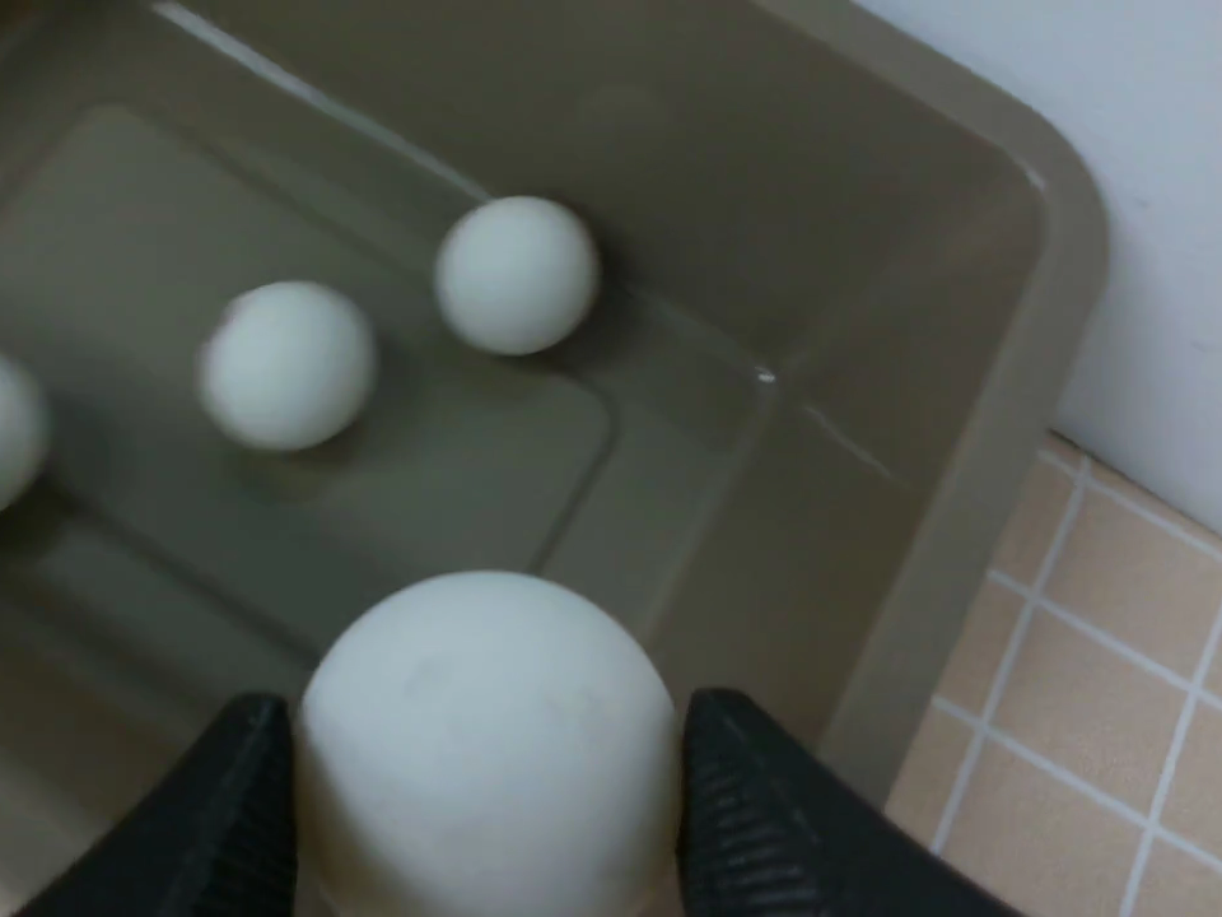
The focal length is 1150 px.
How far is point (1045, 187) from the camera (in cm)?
24.4
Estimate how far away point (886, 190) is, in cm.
26.5
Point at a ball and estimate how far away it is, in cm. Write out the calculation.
Pixel: (486, 717)
Endpoints: (297, 744), (677, 744)
Size in pixels = 677 - 297 = 380 px
Actual size ~ 3.7 cm
Distance from the camera = focal length * actual size / size in pixels = 1150 * 3.7 / 380 = 11.2 cm
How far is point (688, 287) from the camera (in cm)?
32.0
